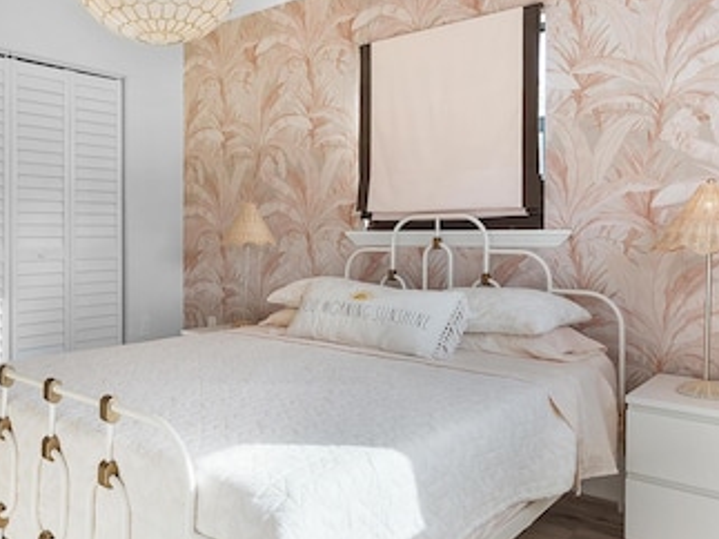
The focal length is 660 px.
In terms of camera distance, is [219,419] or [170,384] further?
[170,384]

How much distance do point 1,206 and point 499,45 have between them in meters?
2.84

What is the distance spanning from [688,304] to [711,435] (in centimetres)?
69

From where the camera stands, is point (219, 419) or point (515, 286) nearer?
point (219, 419)

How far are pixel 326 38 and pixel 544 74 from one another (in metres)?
1.29

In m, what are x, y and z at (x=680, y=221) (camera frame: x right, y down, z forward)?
(1.11, -0.18, 2.63)

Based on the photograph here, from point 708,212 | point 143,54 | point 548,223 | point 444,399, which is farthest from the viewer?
point 143,54

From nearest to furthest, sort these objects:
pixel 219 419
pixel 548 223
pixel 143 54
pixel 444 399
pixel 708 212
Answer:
pixel 219 419
pixel 444 399
pixel 708 212
pixel 548 223
pixel 143 54

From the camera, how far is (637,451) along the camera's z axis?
259 centimetres

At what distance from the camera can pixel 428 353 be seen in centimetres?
267

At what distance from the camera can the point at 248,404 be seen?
1.84 metres

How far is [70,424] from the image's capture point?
1591 millimetres

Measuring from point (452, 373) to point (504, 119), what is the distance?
1.48 metres

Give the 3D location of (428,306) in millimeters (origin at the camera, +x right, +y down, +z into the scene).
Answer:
(256, 145, 2768)

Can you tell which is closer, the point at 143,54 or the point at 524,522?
the point at 524,522

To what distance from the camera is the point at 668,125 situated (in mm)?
2999

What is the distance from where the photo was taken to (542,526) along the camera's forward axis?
9.34 feet

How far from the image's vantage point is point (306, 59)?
3.97m

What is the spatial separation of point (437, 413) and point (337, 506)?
576 mm

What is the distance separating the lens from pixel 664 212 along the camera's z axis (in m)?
3.02

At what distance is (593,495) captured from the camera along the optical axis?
3.16 metres

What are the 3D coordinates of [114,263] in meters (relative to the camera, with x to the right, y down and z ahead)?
(-1.66, -0.04, 4.27)

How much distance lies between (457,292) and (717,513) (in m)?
1.11
